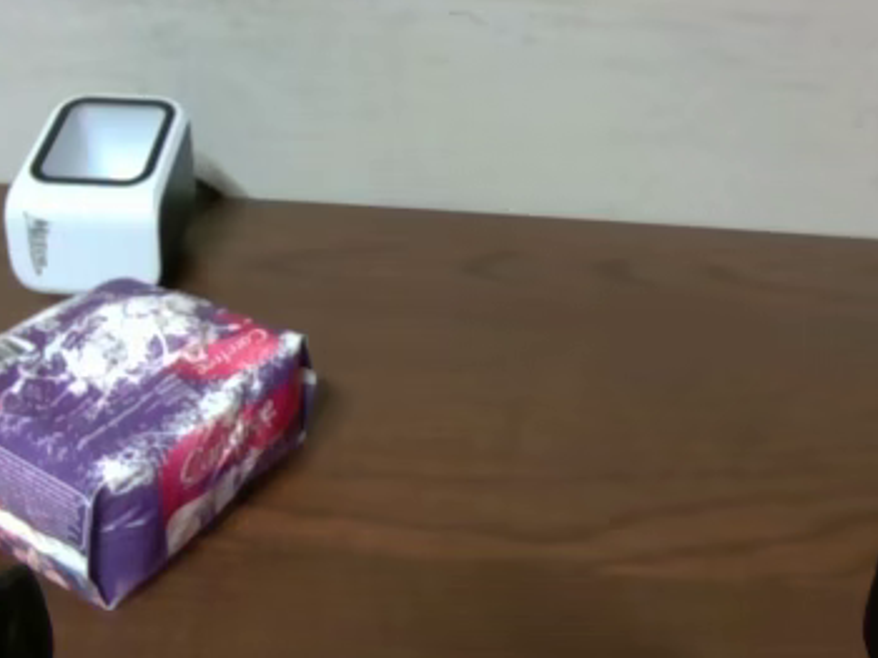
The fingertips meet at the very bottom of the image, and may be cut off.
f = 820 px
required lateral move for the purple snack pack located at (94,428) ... left
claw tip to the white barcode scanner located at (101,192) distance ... 42.3 centimeters
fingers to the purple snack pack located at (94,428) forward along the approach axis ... 17.5 centimeters
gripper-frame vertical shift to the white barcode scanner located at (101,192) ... down: 4.4 centimeters
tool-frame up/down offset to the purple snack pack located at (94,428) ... down: 7.8 centimeters
